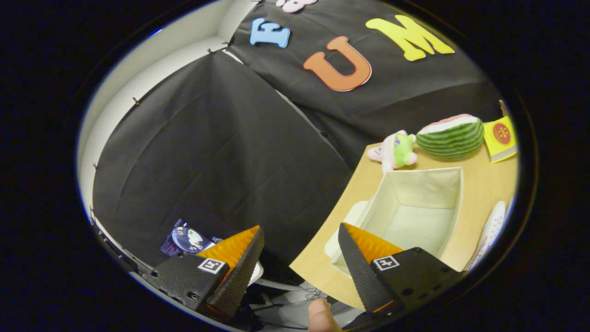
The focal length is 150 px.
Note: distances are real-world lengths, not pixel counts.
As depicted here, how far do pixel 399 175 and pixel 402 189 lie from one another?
64 mm

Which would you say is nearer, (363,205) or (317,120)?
(363,205)

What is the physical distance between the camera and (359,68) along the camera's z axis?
1.522 ft

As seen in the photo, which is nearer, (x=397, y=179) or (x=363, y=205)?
(x=397, y=179)

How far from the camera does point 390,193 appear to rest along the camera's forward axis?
326 millimetres

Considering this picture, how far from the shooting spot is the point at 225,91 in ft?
2.40

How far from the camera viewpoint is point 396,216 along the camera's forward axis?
344 mm

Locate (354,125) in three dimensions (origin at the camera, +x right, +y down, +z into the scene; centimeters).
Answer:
(29.8, -26.2, 73.8)

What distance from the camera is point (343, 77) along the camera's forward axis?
551 mm

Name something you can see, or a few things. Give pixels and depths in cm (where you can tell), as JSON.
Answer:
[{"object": "watermelon", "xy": [451, 136]}, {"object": "wooden table", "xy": [484, 193]}, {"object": "storage box", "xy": [414, 203], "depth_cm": 31.2}, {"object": "white shoe", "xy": [491, 228]}]

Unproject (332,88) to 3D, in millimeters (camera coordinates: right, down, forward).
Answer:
(167, -455, 632)

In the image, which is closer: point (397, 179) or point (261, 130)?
point (397, 179)

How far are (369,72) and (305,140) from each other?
604mm

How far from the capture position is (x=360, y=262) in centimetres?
7.5

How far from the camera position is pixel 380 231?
0.32 metres

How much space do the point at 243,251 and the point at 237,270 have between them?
26mm

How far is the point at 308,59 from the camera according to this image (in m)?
0.55

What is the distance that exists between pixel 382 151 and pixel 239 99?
849 mm
